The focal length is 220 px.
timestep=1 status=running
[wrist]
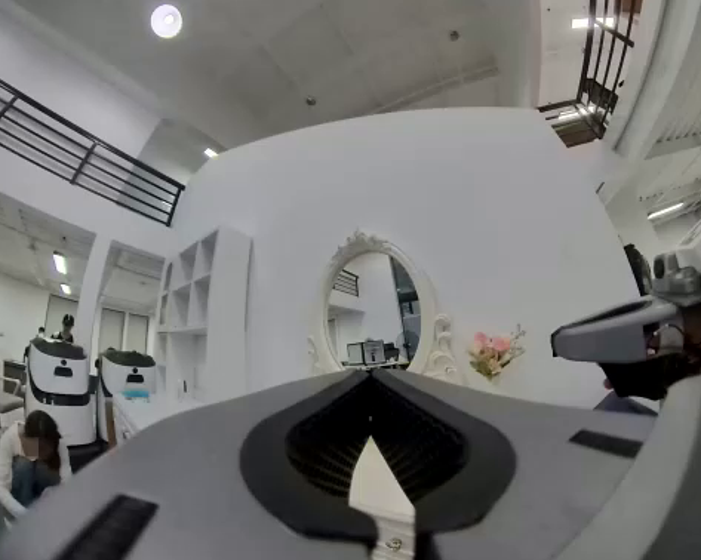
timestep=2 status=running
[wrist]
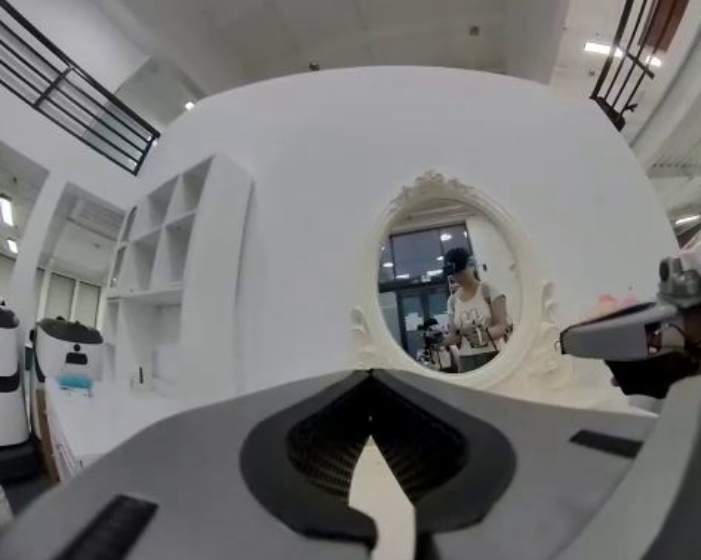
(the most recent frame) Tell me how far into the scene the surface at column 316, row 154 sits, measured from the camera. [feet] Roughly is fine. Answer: approx. 3 feet
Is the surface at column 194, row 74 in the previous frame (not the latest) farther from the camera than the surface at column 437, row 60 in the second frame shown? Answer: no
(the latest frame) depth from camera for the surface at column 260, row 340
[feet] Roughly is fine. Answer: approx. 3 feet
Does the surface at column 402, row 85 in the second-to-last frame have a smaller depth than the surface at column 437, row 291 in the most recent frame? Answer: no
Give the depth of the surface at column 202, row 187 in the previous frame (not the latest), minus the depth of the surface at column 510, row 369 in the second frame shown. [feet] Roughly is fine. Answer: 7 feet
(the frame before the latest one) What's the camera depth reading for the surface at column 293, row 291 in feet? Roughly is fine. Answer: approx. 4 feet
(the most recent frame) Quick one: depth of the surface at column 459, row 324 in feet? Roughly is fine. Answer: approx. 2 feet
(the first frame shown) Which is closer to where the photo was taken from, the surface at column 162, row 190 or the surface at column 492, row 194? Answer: the surface at column 492, row 194
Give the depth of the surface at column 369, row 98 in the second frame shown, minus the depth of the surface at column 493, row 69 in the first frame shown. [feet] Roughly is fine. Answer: -7 feet
